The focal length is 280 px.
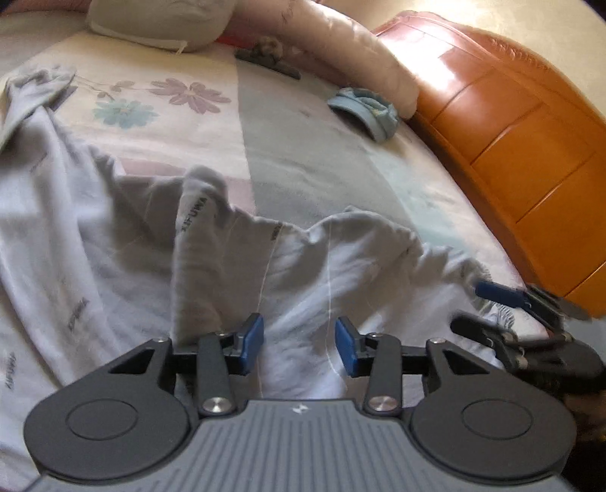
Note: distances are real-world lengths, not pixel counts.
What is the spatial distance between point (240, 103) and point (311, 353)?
0.338 metres

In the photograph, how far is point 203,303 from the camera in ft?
0.423

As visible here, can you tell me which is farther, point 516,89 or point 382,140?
point 516,89

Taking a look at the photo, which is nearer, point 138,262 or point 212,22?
point 138,262

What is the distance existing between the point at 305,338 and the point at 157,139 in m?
0.215

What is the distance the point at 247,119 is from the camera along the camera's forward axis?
327 millimetres

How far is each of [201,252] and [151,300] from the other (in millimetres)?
39

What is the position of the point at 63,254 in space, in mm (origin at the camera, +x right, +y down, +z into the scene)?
(-129, -1, 114)

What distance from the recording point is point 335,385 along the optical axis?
6.36 inches

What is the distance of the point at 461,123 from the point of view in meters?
0.822

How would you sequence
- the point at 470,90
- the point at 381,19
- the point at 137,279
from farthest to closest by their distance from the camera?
the point at 381,19, the point at 470,90, the point at 137,279

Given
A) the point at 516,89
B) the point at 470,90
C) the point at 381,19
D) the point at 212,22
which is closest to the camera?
the point at 212,22

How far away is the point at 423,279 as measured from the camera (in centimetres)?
29.5

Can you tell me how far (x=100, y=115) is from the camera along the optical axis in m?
0.199

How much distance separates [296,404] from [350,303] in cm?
14.9

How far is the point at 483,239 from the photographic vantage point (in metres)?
0.576

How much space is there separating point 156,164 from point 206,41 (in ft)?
1.341

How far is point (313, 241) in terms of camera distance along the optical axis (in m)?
0.207

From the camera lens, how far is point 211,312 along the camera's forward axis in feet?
0.432

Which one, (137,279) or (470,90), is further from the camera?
(470,90)

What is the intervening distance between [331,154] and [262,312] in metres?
0.282

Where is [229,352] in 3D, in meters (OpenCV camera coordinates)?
(-0.027, 0.037, 0.100)

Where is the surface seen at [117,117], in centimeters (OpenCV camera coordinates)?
(-17.9, -13.6, 21.1)
